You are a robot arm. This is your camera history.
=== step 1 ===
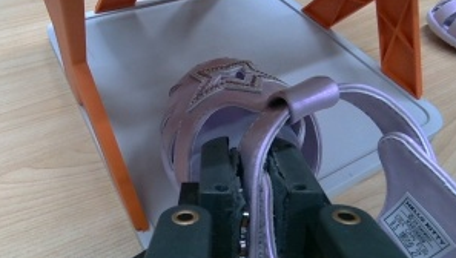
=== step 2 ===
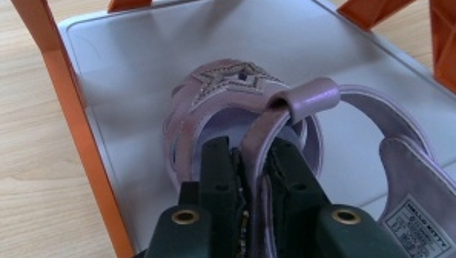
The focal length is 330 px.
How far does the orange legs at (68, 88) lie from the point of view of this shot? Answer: 0.123 meters.
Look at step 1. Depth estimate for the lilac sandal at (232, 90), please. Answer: 0.126 meters.
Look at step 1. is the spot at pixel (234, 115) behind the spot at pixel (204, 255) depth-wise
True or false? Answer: True.
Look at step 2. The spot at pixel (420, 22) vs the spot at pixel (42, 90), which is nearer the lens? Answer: The spot at pixel (42, 90).
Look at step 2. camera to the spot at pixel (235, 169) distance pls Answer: 0.095 meters.
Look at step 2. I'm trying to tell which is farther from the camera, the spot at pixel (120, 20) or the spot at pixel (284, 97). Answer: The spot at pixel (120, 20).
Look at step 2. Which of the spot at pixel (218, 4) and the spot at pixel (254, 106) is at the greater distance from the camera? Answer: The spot at pixel (218, 4).
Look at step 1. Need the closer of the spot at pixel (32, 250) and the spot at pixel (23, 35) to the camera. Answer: The spot at pixel (32, 250).
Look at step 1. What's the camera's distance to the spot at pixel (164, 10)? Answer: 0.332 meters.
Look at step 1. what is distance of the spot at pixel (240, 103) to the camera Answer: 0.117 meters.
